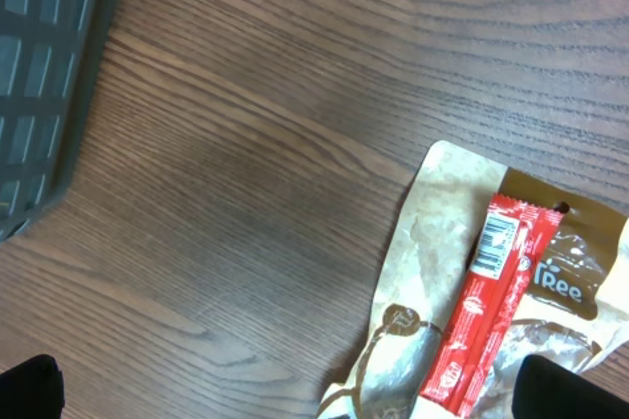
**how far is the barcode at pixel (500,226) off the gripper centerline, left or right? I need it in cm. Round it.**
right 11 centimetres

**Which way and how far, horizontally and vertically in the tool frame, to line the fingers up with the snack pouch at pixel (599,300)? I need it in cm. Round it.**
right 17 centimetres, down 6 centimetres

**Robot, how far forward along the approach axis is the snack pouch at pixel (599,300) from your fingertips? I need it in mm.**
119 millimetres

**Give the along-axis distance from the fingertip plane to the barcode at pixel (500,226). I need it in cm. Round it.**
13 centimetres

